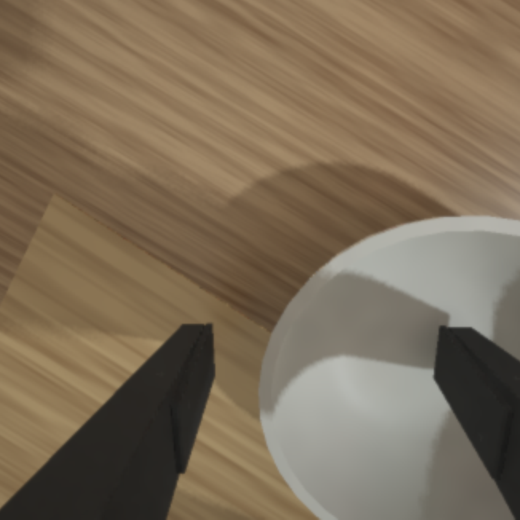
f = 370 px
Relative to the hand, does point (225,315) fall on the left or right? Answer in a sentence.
To line up with point (225,315), the gripper must shift left.
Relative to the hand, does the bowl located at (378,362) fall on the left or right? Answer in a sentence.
To line up with the bowl located at (378,362), the gripper must shift right.
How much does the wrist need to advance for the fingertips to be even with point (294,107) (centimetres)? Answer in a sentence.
Measured along the approach axis, the fingertips are short of point (294,107) by 1.5 cm.
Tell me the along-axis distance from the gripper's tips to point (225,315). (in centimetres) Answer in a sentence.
The approach depth from the fingertips to point (225,315) is about 1.3 cm.
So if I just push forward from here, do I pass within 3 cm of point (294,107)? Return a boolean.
false
